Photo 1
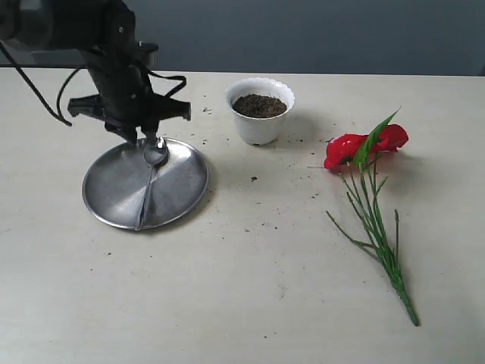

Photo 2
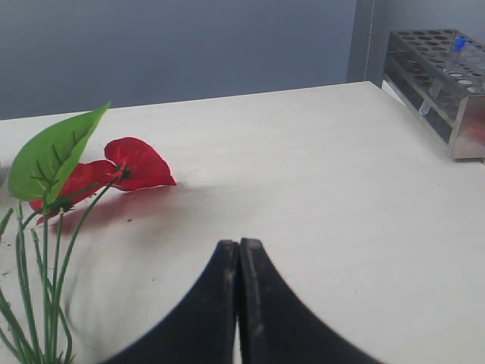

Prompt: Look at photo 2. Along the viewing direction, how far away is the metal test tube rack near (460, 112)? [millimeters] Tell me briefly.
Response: Approximately 459 mm.

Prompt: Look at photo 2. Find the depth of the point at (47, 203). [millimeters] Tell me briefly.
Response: Somewhere near 310 mm.

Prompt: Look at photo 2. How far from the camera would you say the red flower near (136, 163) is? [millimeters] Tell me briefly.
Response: Estimated at 402 mm.

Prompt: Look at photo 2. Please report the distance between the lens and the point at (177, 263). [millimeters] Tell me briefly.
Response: The depth is 362 mm.

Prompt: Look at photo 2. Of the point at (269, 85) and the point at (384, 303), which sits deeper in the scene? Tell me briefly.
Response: The point at (269, 85) is more distant.

